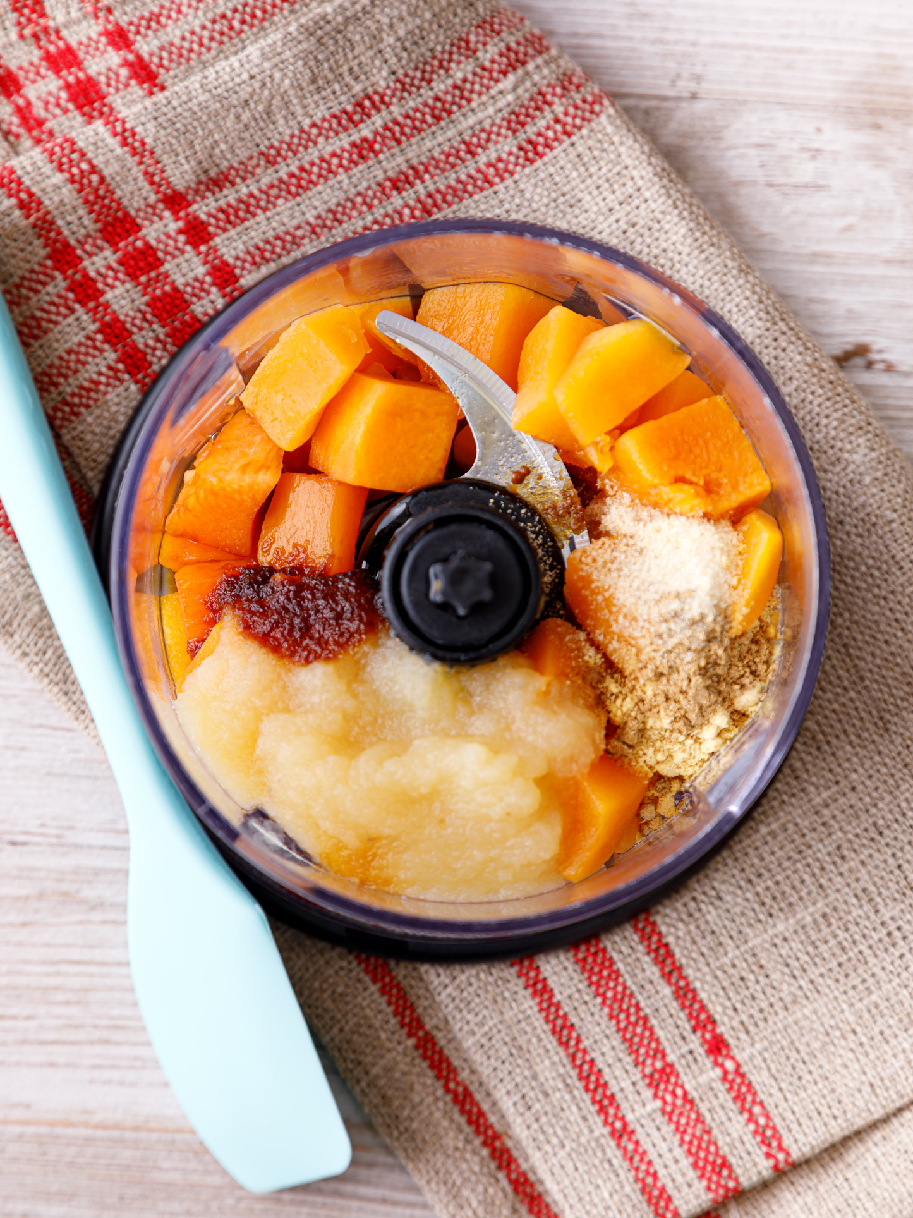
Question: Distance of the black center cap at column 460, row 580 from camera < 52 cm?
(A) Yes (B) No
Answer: (A)

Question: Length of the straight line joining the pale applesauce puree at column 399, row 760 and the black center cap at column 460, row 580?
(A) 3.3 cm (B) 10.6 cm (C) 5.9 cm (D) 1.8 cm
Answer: (A)

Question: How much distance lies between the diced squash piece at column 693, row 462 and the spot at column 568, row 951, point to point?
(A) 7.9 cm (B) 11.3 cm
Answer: (B)

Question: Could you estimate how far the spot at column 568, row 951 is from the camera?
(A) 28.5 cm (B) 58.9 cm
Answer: (A)

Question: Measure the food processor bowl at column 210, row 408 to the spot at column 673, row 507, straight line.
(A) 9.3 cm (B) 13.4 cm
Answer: (A)

